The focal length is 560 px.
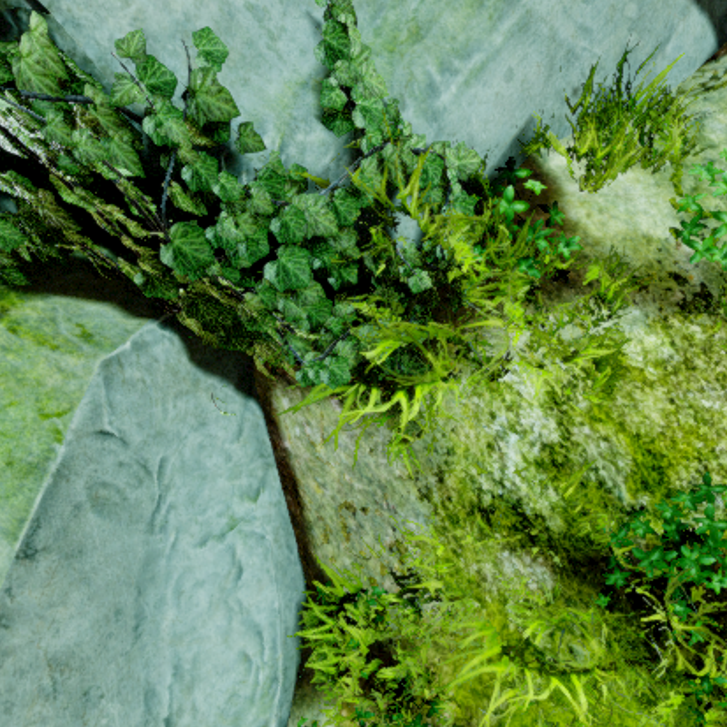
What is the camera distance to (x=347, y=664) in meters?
2.85

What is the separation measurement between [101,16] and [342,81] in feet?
3.03

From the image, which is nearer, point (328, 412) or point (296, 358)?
point (296, 358)

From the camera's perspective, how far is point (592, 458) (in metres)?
2.75

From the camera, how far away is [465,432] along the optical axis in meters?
2.83

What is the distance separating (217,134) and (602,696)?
2.79 m

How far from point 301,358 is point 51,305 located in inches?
48.0

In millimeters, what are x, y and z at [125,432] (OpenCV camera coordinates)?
(-1118, 331, 2574)

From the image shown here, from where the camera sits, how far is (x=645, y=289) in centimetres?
281

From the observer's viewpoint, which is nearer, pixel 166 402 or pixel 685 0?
pixel 166 402

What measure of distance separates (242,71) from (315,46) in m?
0.32

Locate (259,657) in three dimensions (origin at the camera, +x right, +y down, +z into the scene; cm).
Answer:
(-59, 168, 304)

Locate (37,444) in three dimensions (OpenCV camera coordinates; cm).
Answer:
(-137, 35, 228)

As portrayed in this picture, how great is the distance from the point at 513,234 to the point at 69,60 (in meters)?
1.91

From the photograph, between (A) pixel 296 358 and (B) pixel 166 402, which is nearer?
(A) pixel 296 358

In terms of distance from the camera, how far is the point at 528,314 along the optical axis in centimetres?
281

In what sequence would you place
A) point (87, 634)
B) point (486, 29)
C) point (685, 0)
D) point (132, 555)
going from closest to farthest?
point (87, 634) → point (132, 555) → point (486, 29) → point (685, 0)

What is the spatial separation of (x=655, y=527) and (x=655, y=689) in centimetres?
73

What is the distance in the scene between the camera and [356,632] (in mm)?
2929

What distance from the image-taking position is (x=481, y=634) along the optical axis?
2714mm

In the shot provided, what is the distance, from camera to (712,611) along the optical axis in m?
2.53

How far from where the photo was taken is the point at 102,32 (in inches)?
79.0

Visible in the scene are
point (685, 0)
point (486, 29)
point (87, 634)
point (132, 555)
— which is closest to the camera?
point (87, 634)
